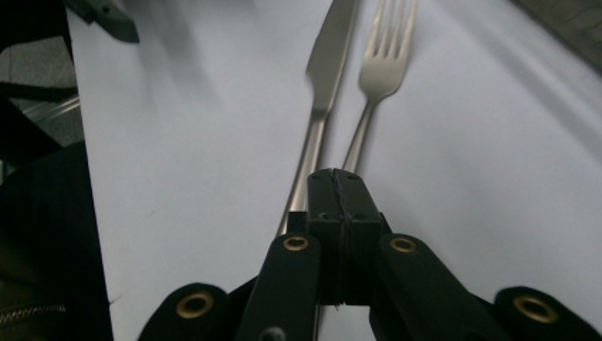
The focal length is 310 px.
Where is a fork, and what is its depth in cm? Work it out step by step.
Location: (388, 50)
Endpoints: (359, 80), (398, 89)
Apparent size = √((398 − 359)² + (89 − 80)²) = 40 px
Actual size ≈ 2.1 cm
Distance = focal length × actual size ÷ apparent size = 310 × 2.1 ÷ 40 = 16.3 cm
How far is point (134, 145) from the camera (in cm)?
18.4
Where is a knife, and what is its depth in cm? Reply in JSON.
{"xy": [331, 46], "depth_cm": 17.9}
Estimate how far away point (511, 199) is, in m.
0.133
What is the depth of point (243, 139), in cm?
17.0
